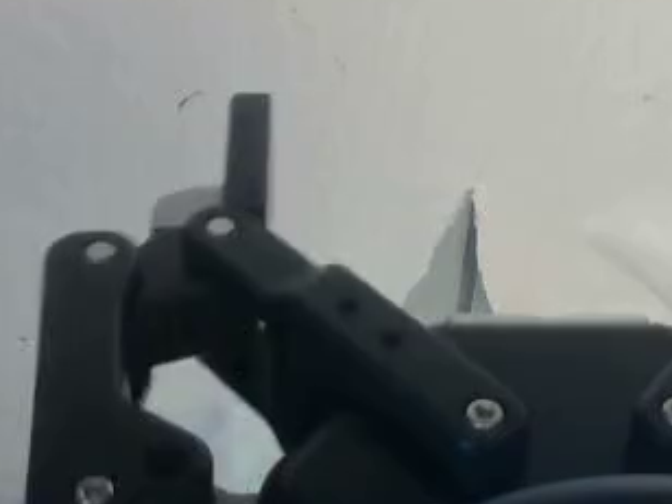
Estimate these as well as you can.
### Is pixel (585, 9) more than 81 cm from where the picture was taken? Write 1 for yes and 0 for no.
0

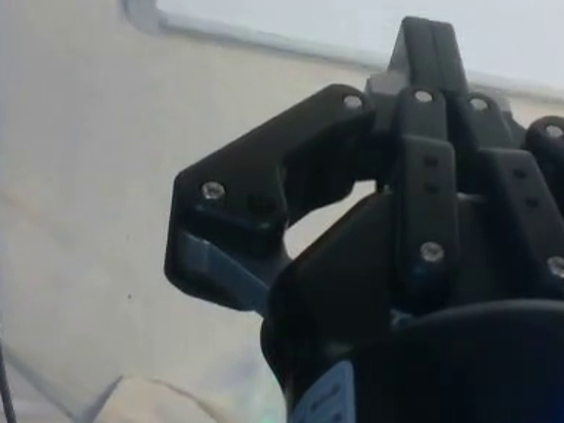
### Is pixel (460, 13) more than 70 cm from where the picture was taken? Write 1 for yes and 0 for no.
0

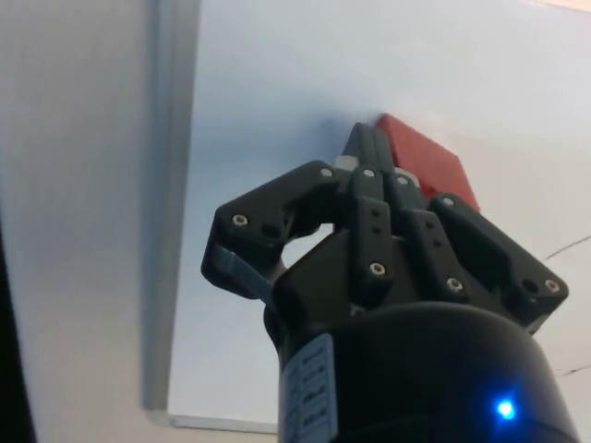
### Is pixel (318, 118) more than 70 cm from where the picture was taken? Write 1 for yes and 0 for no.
0

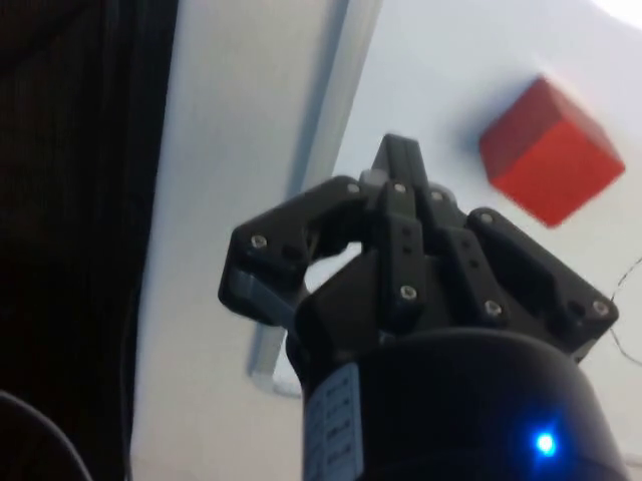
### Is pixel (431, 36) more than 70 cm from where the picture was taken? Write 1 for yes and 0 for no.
0

